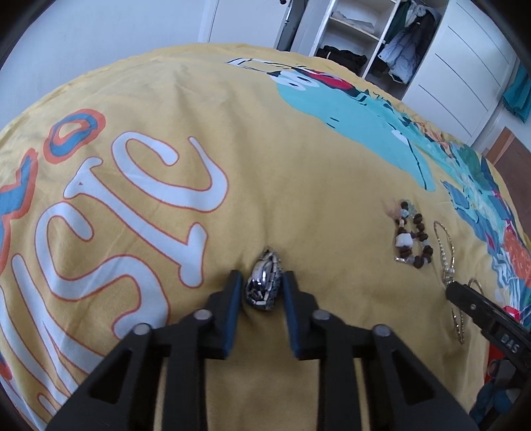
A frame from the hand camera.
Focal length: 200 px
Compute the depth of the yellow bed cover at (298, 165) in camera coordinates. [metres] Looks like 0.166 m.
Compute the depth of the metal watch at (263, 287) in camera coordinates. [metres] Looks like 0.100 m.
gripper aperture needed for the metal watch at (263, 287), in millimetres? 17 mm or so.
